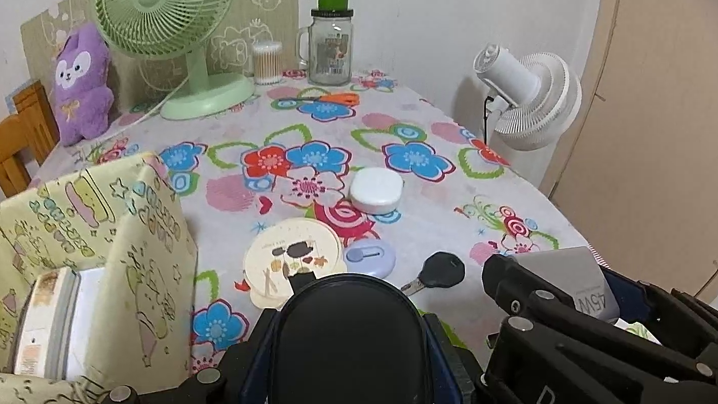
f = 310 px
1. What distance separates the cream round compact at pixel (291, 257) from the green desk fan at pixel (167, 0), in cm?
35.7 cm
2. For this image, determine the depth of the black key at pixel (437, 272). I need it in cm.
22.7 cm
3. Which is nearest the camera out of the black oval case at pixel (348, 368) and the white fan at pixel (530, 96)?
the black oval case
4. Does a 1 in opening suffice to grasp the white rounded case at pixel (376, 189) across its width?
no
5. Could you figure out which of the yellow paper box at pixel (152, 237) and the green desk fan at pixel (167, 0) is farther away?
the green desk fan
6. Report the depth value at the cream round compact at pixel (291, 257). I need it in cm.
22.0 cm
